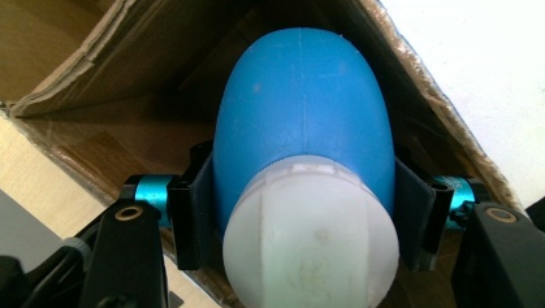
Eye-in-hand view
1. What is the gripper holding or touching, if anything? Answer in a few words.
a blue bottle with a white cap
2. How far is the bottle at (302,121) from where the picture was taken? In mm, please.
79mm from the camera.
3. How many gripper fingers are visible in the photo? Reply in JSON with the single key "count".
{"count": 2}
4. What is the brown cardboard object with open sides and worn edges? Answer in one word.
box
